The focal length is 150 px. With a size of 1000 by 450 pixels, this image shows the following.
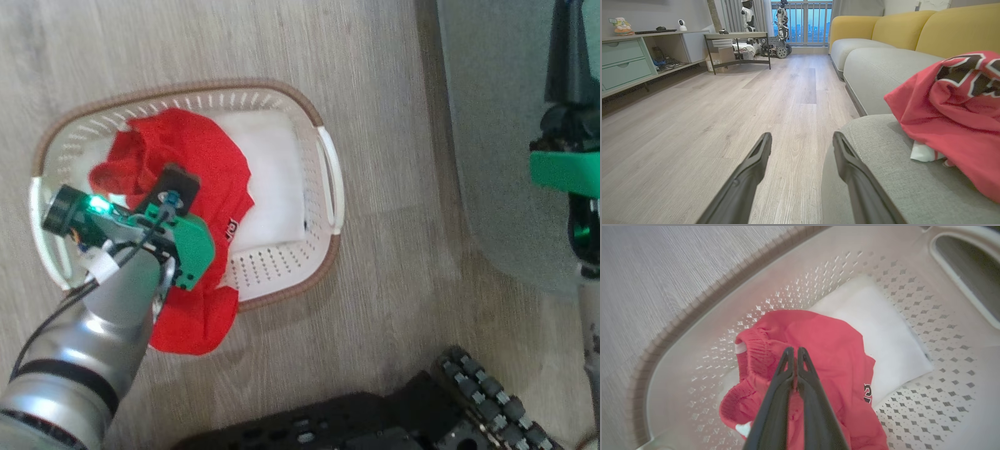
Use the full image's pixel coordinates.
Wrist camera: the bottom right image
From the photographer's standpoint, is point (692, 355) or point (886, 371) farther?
point (886, 371)

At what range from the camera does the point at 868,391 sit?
0.197 meters

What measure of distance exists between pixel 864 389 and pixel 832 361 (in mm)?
65

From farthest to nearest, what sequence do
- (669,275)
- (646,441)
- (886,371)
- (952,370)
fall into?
(669,275)
(886,371)
(952,370)
(646,441)

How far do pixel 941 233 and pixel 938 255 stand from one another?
19 millimetres

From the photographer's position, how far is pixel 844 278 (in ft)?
0.660

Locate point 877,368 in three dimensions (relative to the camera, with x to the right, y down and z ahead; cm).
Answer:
(11.6, 5.2, 22.1)

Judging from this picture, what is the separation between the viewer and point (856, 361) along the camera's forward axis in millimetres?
181

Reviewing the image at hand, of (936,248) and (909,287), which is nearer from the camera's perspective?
(936,248)

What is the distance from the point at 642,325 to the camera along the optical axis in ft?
0.976

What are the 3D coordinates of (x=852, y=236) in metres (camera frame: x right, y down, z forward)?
(0.051, -0.092, 0.143)

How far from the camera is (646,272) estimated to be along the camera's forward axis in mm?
313

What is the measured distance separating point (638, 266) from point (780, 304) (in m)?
0.379

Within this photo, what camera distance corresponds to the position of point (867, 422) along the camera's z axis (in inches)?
6.52

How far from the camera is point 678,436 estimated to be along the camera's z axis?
0.417 feet

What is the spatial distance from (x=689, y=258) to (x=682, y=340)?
283mm

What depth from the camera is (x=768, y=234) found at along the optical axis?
306 millimetres
